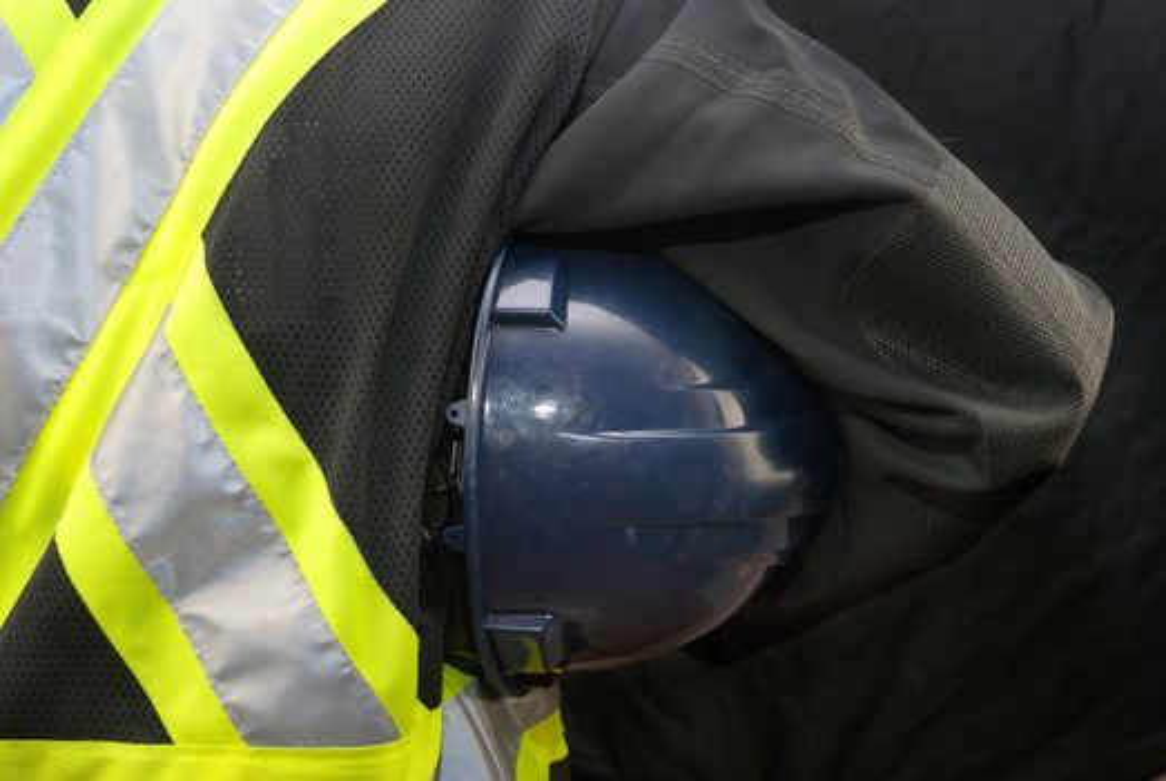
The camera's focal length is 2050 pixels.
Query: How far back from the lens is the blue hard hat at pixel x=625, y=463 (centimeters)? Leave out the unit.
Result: 100.0
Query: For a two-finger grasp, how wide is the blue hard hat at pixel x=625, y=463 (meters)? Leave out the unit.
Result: 0.202
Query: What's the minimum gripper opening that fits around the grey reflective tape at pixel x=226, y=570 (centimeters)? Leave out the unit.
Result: 5.6
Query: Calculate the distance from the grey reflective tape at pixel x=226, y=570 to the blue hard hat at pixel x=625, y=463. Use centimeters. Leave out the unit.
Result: 20.6
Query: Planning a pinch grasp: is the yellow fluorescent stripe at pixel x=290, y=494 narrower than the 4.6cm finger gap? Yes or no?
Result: Yes
